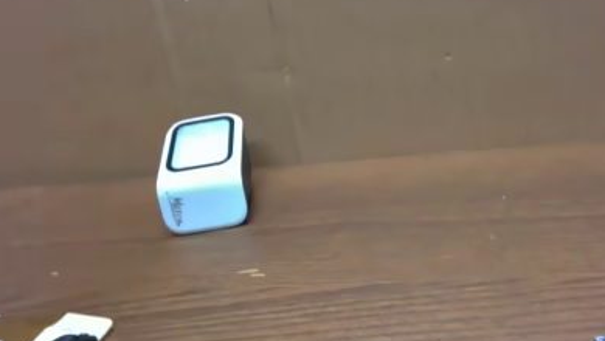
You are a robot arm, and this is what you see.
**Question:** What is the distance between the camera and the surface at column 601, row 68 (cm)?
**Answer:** Estimated at 53.3 centimeters.

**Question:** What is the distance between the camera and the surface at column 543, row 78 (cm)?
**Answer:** Estimated at 55.1 centimeters.

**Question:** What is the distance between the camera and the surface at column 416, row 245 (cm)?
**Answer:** Estimated at 44.2 centimeters.

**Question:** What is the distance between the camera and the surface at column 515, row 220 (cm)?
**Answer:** Estimated at 44.5 centimeters.

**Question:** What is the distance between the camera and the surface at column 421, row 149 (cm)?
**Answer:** Estimated at 61.8 centimeters.

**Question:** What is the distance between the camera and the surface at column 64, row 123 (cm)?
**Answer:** Estimated at 71.7 centimeters.

